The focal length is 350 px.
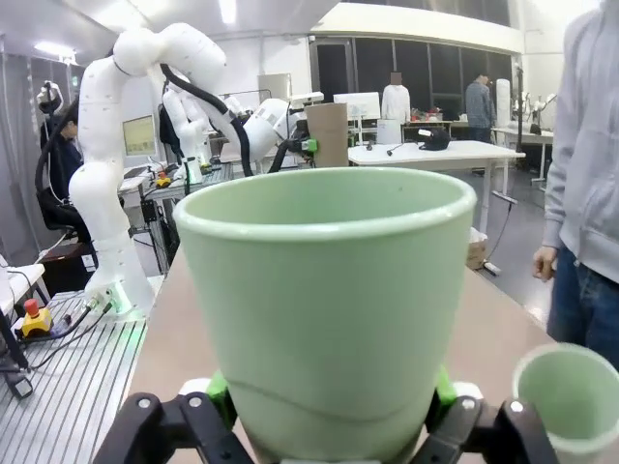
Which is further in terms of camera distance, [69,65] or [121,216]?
[69,65]

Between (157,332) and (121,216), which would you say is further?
(121,216)

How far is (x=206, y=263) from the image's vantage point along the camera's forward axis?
65 mm

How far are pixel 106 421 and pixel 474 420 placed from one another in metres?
0.653

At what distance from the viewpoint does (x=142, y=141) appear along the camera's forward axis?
285.5 centimetres

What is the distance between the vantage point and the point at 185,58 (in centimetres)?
71.2

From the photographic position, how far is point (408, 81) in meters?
5.591

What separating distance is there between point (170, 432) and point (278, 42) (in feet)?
19.141

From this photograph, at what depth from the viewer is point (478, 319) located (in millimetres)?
488

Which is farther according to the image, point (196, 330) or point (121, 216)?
point (121, 216)

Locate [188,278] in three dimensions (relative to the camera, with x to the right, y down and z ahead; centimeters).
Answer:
(-25.7, 7.4, 70.1)

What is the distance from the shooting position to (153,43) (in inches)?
24.78

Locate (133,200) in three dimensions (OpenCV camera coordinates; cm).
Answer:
(-132.5, -32.9, 237.4)

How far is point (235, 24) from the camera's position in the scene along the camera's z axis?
4.419 meters

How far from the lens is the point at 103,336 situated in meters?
0.739

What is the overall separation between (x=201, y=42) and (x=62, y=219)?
2.379m

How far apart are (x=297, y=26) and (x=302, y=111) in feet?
17.035

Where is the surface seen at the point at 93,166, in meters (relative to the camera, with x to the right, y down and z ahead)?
(-0.492, -0.176, 0.669)

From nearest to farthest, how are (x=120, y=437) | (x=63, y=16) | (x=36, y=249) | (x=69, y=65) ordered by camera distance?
(x=120, y=437)
(x=63, y=16)
(x=36, y=249)
(x=69, y=65)

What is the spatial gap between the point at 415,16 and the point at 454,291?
662.1 cm

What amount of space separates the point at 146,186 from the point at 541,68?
6.733m

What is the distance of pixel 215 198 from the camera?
10.1 centimetres

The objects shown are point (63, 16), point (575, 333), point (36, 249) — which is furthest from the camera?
point (36, 249)
